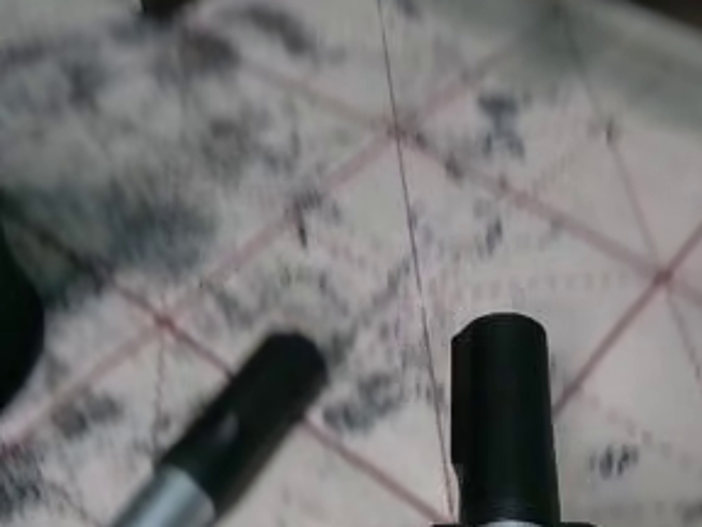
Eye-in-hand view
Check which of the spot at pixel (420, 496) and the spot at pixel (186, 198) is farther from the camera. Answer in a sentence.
Of the spot at pixel (420, 496) and the spot at pixel (186, 198), the more distant from the viewpoint is the spot at pixel (186, 198).
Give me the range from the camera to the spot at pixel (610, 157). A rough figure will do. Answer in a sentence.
The estimated depth of the spot at pixel (610, 157) from the camera is 309 mm.
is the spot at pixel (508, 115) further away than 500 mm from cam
No
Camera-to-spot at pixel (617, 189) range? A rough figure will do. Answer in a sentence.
The spot at pixel (617, 189) lies at roughly 298 mm from the camera.
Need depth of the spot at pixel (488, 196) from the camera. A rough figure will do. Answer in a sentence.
Looking through the camera, the spot at pixel (488, 196) is about 298 mm away.
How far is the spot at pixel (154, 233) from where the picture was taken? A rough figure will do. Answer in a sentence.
The spot at pixel (154, 233) appears at a camera distance of 296 mm.
